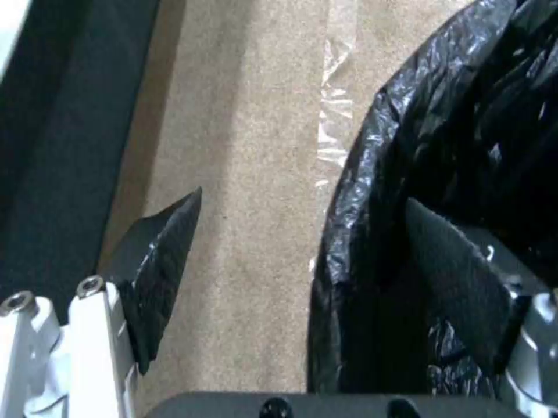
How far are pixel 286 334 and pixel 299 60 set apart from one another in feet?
1.074

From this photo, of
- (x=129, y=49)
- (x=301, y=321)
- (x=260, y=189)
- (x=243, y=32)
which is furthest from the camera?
(x=243, y=32)

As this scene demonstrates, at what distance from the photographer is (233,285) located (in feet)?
1.296

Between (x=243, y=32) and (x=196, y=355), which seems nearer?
(x=196, y=355)

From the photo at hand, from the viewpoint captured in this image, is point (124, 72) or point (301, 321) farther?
point (301, 321)

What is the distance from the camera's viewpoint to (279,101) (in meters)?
0.461

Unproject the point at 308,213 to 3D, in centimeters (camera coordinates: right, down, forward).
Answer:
(4.4, 0.6, 40.0)

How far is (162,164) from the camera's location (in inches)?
18.63

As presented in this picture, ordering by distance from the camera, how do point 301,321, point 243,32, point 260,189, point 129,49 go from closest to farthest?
1. point 129,49
2. point 301,321
3. point 260,189
4. point 243,32

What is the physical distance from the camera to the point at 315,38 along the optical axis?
481 mm

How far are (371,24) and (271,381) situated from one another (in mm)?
437

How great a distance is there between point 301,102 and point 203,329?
29.4cm

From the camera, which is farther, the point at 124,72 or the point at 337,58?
the point at 337,58

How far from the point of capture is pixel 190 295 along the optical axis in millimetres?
403

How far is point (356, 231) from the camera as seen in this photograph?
0.353ft

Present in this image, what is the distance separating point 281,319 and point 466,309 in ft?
0.957

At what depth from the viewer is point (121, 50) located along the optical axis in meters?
0.247

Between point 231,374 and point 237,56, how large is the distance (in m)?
0.388

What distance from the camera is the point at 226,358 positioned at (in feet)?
1.216

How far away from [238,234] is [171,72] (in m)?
0.278

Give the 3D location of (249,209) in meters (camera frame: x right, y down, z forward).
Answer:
(-0.041, 0.002, 0.420)

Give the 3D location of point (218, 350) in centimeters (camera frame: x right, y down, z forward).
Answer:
(-7.8, 14.2, 37.5)

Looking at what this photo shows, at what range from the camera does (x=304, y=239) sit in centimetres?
39.2
